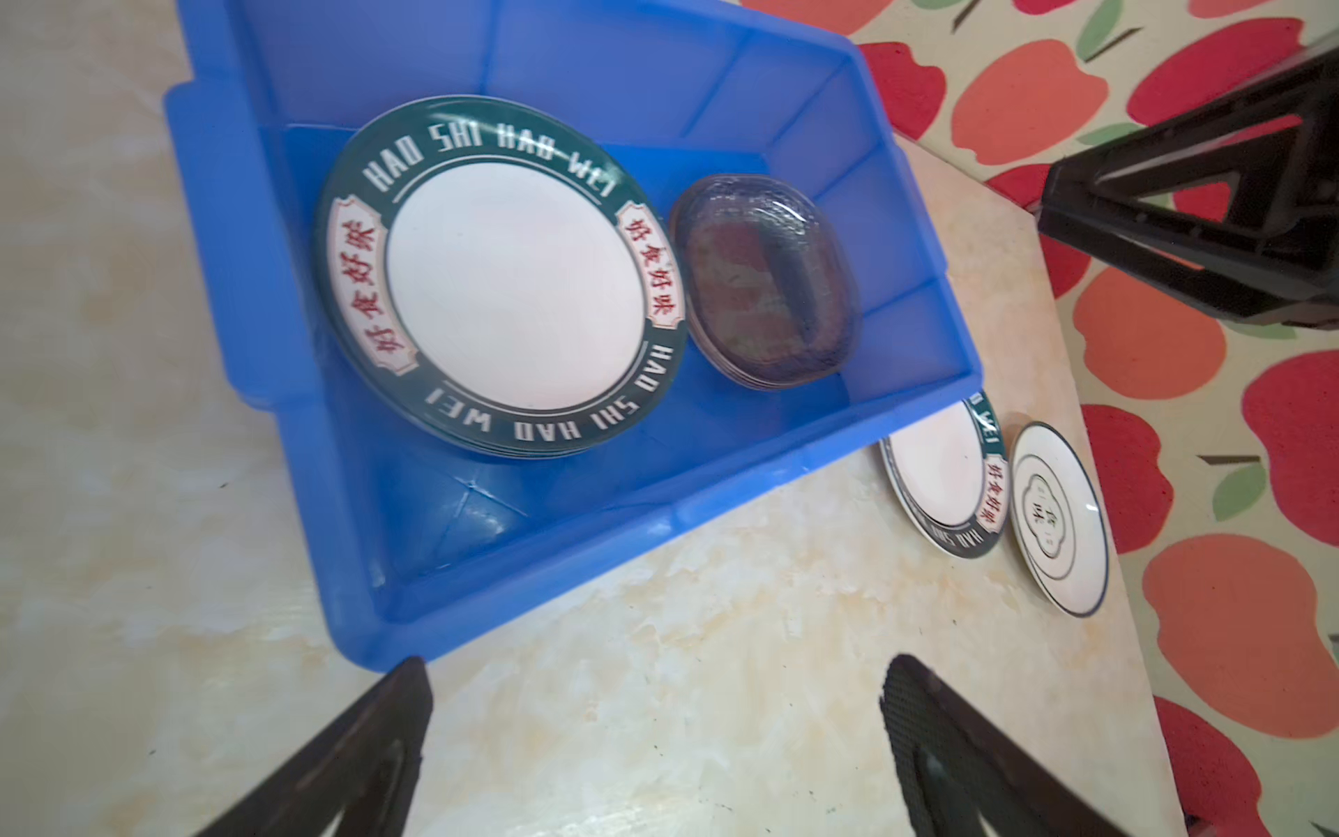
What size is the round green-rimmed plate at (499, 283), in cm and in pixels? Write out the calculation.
Physical size ≈ 17.5 cm
Edge pixels: (411, 103), (584, 449)
Size in the image = √((584 - 411)² + (449 - 103)²) = 387 px
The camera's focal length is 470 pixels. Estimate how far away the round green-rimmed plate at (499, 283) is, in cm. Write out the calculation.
Distance = focal length × physical size / size in the image = 470 × 17.5 / 387 = 21.3 cm
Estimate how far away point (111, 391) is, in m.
0.179
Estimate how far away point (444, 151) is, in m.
0.232
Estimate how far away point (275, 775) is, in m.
0.064
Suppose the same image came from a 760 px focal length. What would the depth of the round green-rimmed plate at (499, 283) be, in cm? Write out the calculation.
Distance = focal length × physical size / size in the image = 760 × 17.5 / 387 = 34.4 cm
